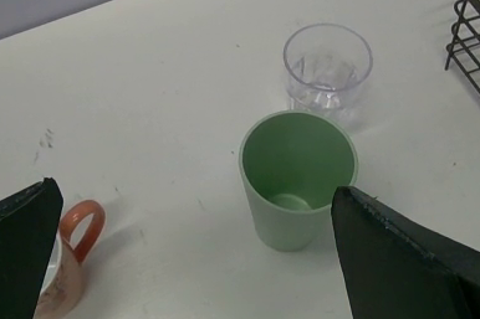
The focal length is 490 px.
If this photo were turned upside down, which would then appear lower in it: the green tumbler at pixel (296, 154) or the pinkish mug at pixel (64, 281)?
The green tumbler
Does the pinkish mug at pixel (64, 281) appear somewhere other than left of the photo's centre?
No
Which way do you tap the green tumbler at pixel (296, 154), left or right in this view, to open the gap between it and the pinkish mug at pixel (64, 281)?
Right
